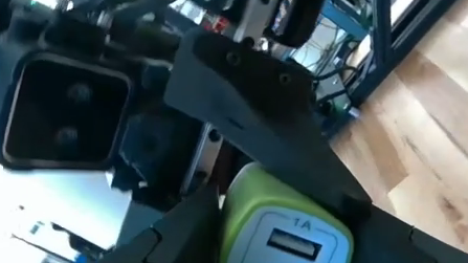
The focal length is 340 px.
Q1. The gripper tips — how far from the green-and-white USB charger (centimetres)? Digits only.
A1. 3.4

